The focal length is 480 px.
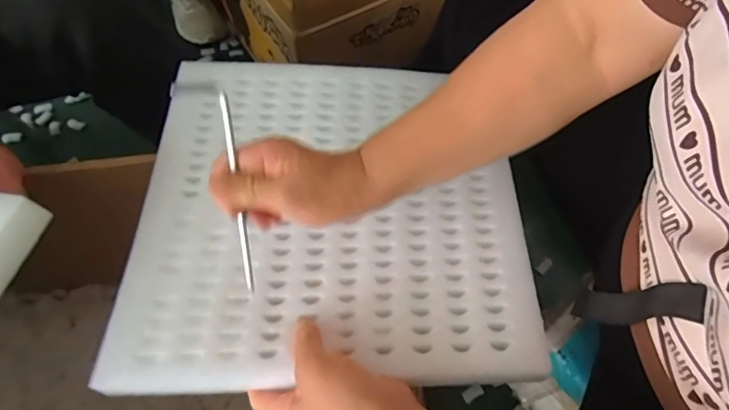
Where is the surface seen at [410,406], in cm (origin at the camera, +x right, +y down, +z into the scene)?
(3.3, 13.6, 33.0)

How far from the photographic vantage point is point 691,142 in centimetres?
23.3

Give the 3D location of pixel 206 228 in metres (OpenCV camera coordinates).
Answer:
(-0.140, 0.021, 0.450)

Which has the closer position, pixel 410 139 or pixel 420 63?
pixel 410 139

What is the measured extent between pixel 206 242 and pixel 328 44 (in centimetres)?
44.4

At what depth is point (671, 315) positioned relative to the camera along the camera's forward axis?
0.919 ft

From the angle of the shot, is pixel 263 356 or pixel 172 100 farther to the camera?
pixel 172 100

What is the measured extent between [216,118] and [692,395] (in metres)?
0.467

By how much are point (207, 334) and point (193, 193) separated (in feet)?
0.449

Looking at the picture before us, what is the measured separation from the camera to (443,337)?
38.2 cm

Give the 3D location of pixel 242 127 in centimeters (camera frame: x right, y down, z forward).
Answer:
(-12.1, -7.9, 49.6)

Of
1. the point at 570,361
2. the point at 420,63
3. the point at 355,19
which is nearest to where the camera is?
the point at 570,361

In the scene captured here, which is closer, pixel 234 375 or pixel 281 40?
pixel 234 375

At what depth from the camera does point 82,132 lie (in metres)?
0.948

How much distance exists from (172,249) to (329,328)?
0.158 m

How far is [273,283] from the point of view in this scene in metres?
0.421

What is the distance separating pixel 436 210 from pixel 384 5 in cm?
46.3

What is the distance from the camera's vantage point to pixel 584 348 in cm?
49.3

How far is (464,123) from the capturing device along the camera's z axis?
1.179 ft

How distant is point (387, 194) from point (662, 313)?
20.1 cm

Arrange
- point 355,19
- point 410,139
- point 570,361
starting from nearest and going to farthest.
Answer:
point 410,139 < point 570,361 < point 355,19

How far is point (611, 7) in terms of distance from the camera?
31.7 cm

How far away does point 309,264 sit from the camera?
42.8 centimetres
